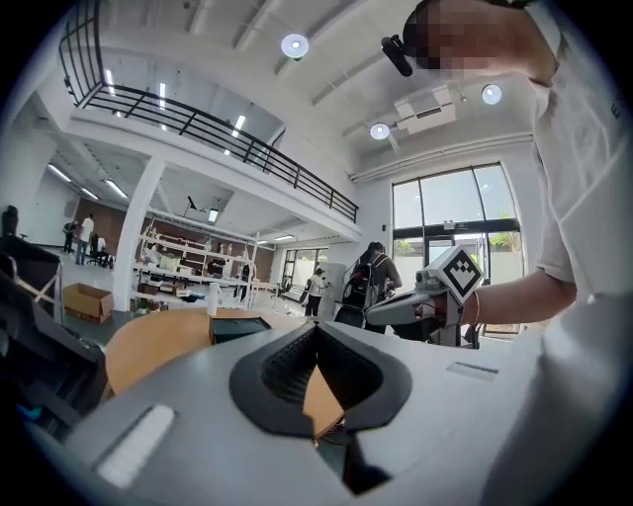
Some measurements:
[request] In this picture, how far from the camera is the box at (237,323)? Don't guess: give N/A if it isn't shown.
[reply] About 1.9 ft from the camera.
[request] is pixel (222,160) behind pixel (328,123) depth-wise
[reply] No
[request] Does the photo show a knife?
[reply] No
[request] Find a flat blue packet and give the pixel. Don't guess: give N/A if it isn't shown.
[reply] N/A
